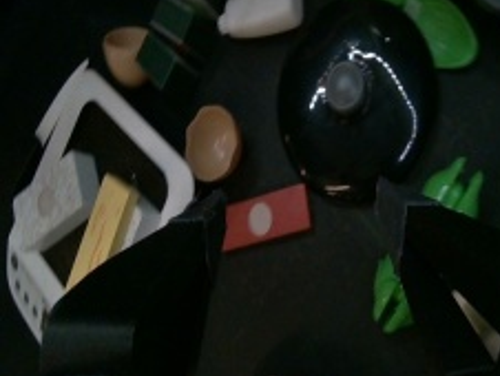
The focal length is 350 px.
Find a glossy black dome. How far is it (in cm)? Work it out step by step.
Position in the image: (357, 105)
Edges: (279, 99), (434, 99)
Apparent size = 434 − 279 = 155 px
True size ≈ 10.8 cm
Depth = focal length × true size ÷ apparent size = 350 × 10.8 ÷ 155 = 24.4 cm
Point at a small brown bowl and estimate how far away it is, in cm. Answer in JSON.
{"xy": [213, 147], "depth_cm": 27.6}
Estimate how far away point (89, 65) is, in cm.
35.7
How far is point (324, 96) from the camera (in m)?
0.246
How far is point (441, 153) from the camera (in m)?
0.231
